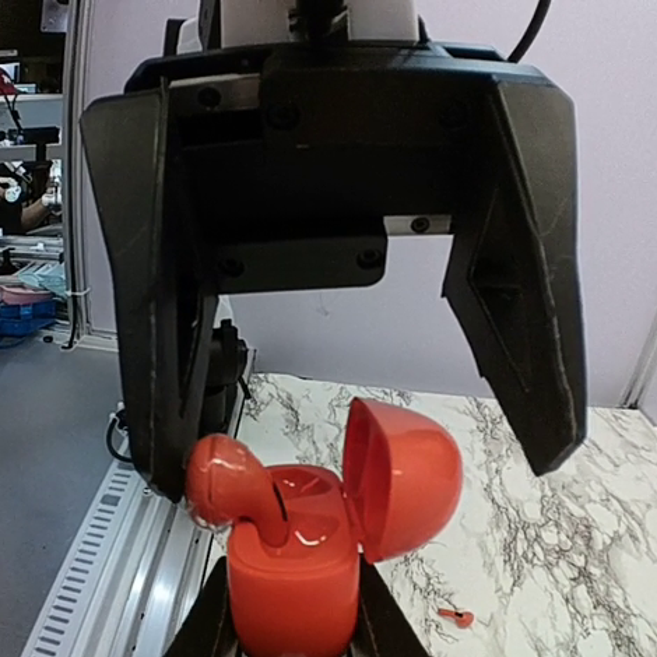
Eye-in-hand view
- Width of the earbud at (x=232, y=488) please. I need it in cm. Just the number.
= 1.6
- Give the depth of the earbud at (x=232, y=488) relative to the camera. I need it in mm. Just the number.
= 72
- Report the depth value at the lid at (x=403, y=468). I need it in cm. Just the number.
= 6.4
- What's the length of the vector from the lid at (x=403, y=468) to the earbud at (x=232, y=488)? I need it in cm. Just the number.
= 2.7
